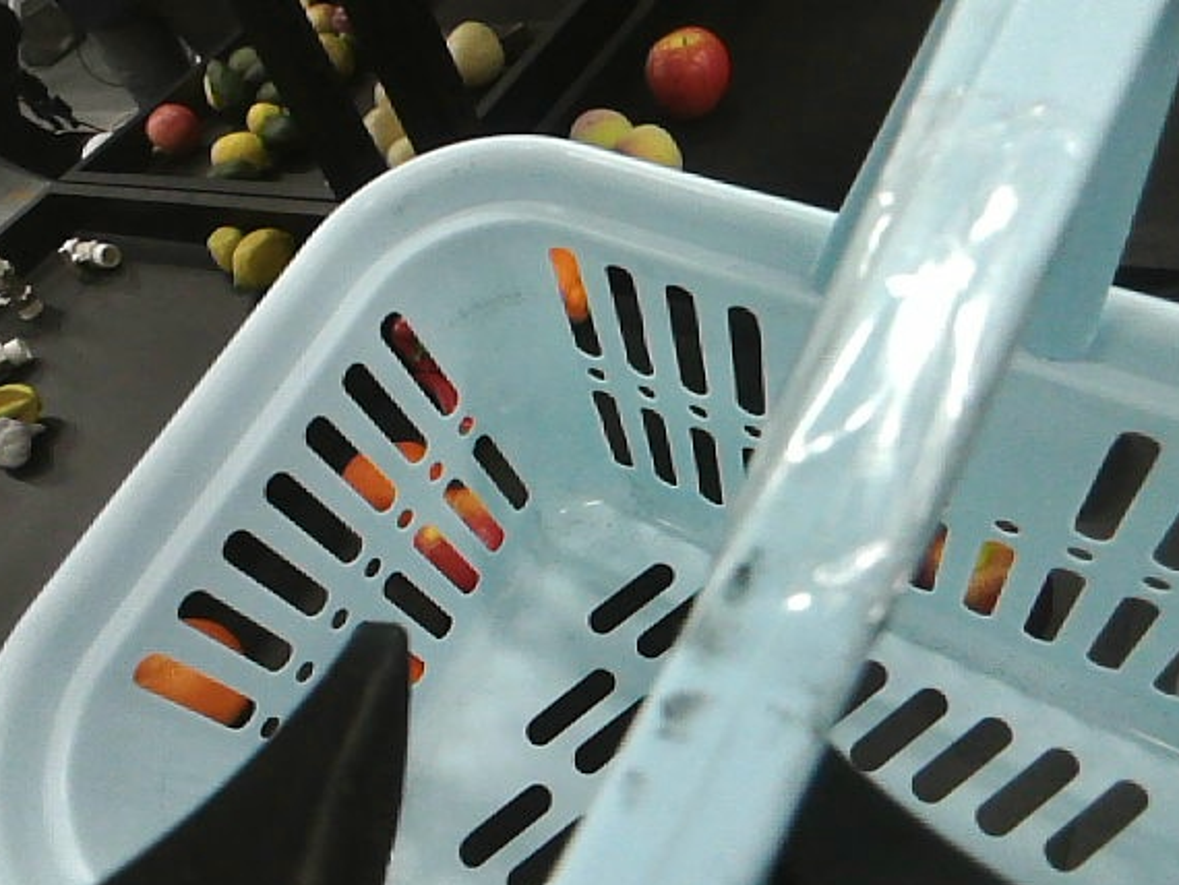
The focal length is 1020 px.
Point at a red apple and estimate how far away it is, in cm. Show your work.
Pixel: (687, 67)
Edge pixels: (646, 72), (729, 72)
Apparent size = 729 - 646 = 83 px
True size ~ 9.1 cm
Depth = focal length * true size / apparent size = 1020 * 9.1 / 83 = 111.8 cm
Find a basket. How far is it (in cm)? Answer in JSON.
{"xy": [1047, 718], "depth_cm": 29.3}
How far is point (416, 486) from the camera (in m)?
0.311
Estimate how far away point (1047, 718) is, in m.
0.293
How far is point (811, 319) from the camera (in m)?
0.234
